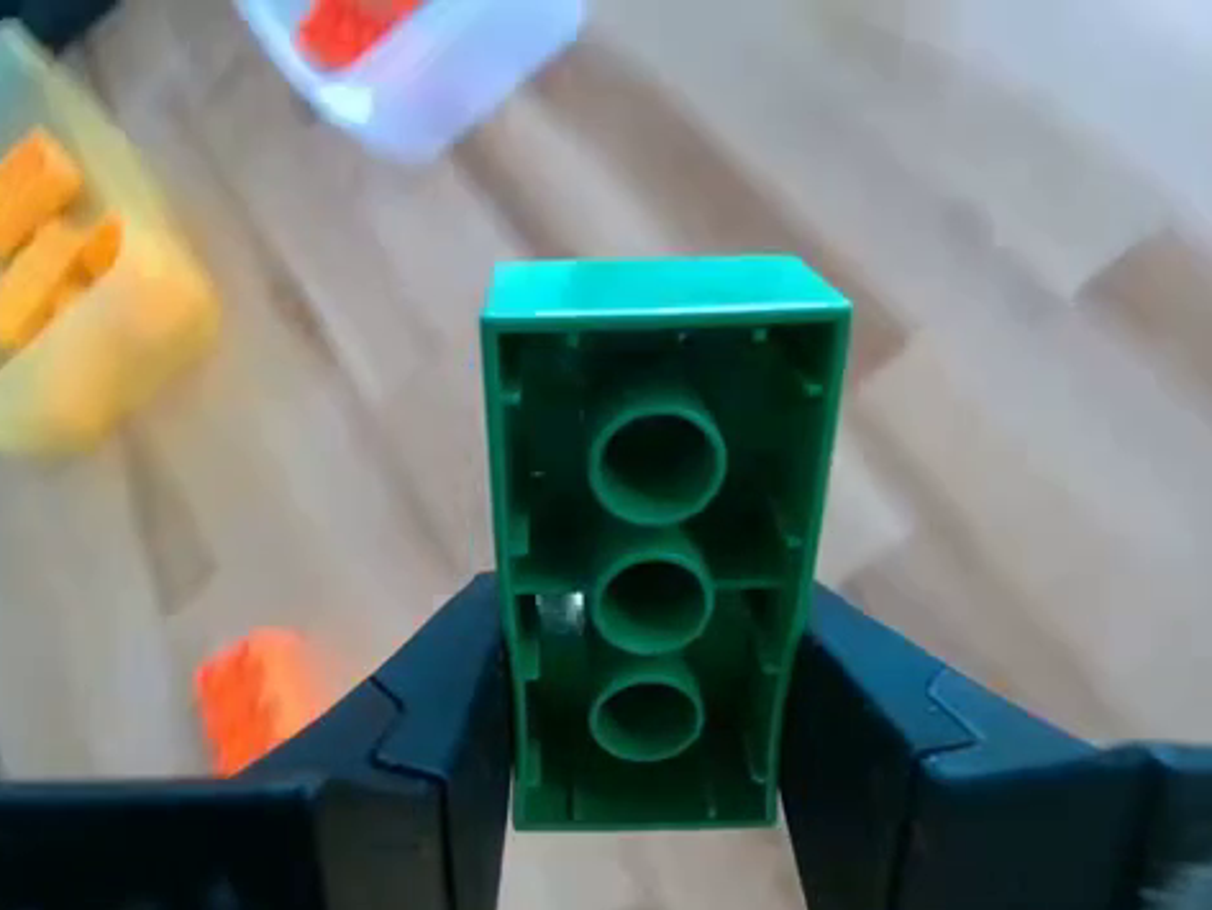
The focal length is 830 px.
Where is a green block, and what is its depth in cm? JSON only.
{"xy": [664, 360], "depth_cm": 7.9}
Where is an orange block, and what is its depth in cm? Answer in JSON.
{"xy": [260, 695], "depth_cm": 29.9}
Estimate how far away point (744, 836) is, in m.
0.26
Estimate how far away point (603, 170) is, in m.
0.34
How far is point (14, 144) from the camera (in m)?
0.43
